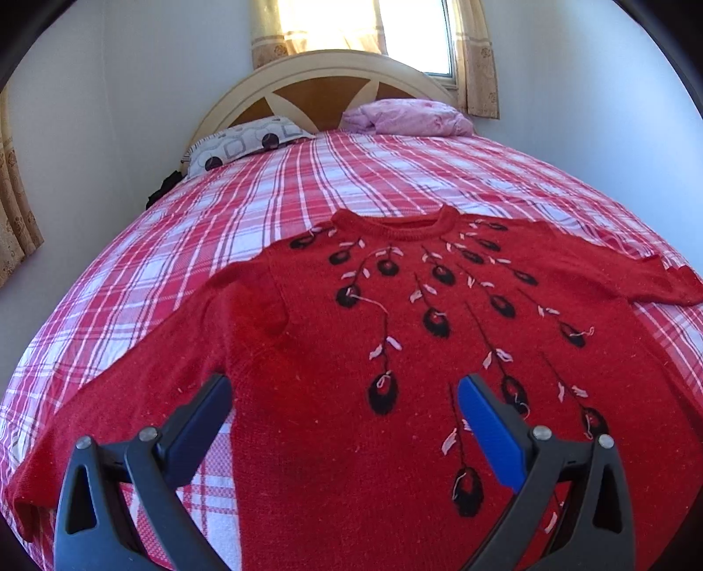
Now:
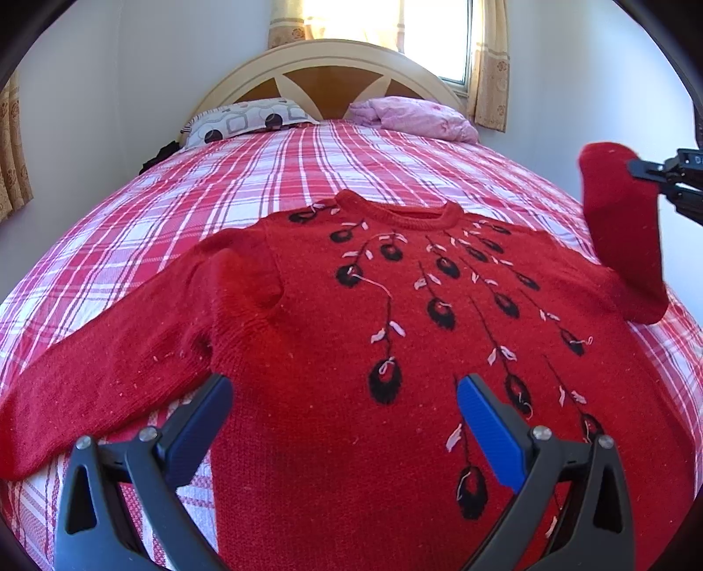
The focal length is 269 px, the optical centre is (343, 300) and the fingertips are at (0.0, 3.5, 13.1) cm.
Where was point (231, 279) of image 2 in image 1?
[240, 313]
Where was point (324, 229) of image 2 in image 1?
[323, 252]
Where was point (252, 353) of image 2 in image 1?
[263, 379]
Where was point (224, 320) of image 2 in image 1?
[236, 352]
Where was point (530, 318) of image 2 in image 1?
[527, 317]
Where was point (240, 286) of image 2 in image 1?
[249, 318]
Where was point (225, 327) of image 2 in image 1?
[237, 358]
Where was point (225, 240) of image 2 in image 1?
[232, 274]
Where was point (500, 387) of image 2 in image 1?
[497, 389]
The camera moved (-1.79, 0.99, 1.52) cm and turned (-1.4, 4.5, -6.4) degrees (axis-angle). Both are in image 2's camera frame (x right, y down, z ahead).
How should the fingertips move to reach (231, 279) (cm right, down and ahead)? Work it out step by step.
Match in image 1: (240, 313)
Lens distortion: small
Corrected for the turn = (240, 313) rotated by (1.4, -4.5, 6.4) degrees = (215, 294)
Disparity in x = 215 - 231 = -16 px
Pixels from centre = 215 - 343 = -128 px
Depth = (focal length × move right - pixels from centre × move ahead) / disparity = (269 × (-1.79) - (-128) × 1.52) / (-16) = (-481.51 - (-194.56)) / (-16) = -286.95 / (-16) = 17.9 cm
Right of the camera ≈ -8.0 cm
Down from the camera ≈ -1.5 cm
From the fingertips = (right, down, depth) - fingertips = (-8.0, -1.5, 17.9) - (0.0, 3.5, 13.1) = (-8.0, -5.0, 4.8) cm
Between the fingers? no
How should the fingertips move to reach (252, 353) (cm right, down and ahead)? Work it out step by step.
Match in image 1: (263, 379)
Lens distortion: too large to triangulate
Depth ≈ 13.7 cm
Right of the camera ≈ -4.9 cm
Down from the camera ≈ 2.9 cm
From the fingertips = (right, down, depth) - fingertips = (-4.9, 2.9, 13.7) - (0.0, 3.5, 13.1) = (-4.9, -0.6, 0.6) cm
Between the fingers? maybe
